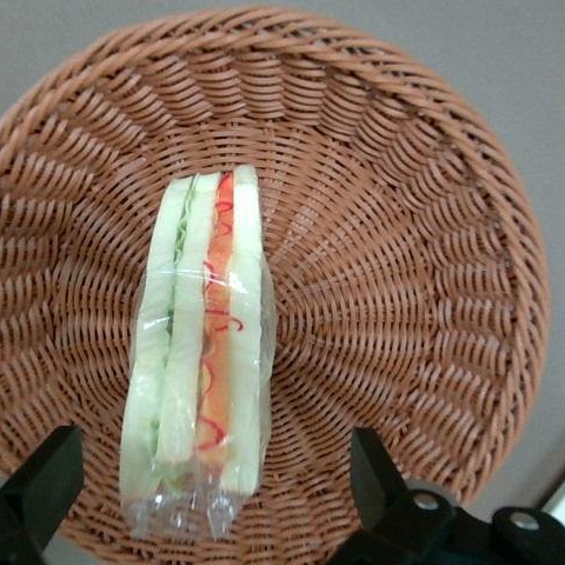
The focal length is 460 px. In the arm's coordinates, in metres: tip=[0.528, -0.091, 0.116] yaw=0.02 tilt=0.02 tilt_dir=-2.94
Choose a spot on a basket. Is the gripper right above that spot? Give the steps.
Basket: pixel (426, 234)
Spot straight below the gripper: (220, 434)
Gap right in the image: about 0.105 m
Gap up in the image: about 0.066 m
Image right, in the arm's axes = (cos(yaw), sin(yaw)) = (cos(0.02), sin(0.02)) = (1.000, 0.020)
Image up, in the arm's axes = (-sin(yaw), cos(yaw)) = (-0.020, 1.000)
Move = gap right * image right + gap up * image up = 0.105 * (1.000, 0.020) + 0.066 * (-0.020, 1.000) = (0.104, 0.068) m
Target = tip + move = (0.528, -0.091) + (0.104, 0.068) = (0.632, -0.023) m
Length of the move = sqrt(0.104^2 + 0.068^2) = 0.124 m
Lined up (within 0.02 m)? 0.124 >= 0.02, so no
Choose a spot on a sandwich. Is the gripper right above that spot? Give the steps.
Sandwich: pixel (198, 354)
Spot straight below the gripper: (220, 434)
Gap right in the image: about -0.008 m
Gap up in the image: about 0.027 m
Image right, in the arm's axes = (cos(yaw), sin(yaw)) = (cos(0.02), sin(0.02)) = (1.000, 0.020)
Image up, in the arm's axes = (-sin(yaw), cos(yaw)) = (-0.020, 1.000)
Move = gap right * image right + gap up * image up = -0.008 * (1.000, 0.020) + 0.027 * (-0.020, 1.000) = (-0.009, 0.027) m
Target = tip + move = (0.528, -0.091) + (-0.009, 0.027) = (0.519, -0.064) m
Length of the move = sqrt((-0.009)^2 + 0.027^2) = 0.028 m
Lined up (within 0.02 m)? 0.028 >= 0.02, so no
